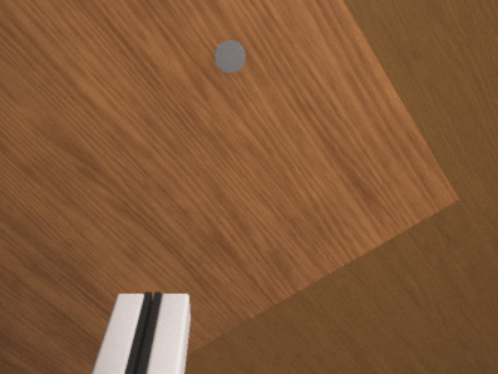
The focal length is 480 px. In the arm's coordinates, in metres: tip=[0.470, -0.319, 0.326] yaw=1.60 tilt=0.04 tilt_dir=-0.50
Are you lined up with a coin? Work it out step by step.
Coin: at (230, 57)
Spot straight below the gripper: (208, 74)
Offset right in the picture ~ 0.014 m
Offset up in the picture ~ 0.012 m
Picture right, in the arm's axes = (cos(yaw), sin(yaw)) = (cos(1.60), sin(1.60)) = (-0.029, 1.000)
Picture up, in the arm's axes = (-sin(yaw), cos(yaw)) = (-1.000, -0.029)
Move = offset right * picture right + offset up * picture up = 0.014 * (-0.029, 1.000) + 0.012 * (-1.000, -0.029) = (-0.012, 0.014) m
Target = tip + move = (0.470, -0.319) + (-0.012, 0.014) = (0.458, -0.305) m
Distance to move = sqrt((-0.012)**2 + 0.014**2) = 0.018 m
Lined up (within 0.02 m)? 0.018 < 0.02, so yes
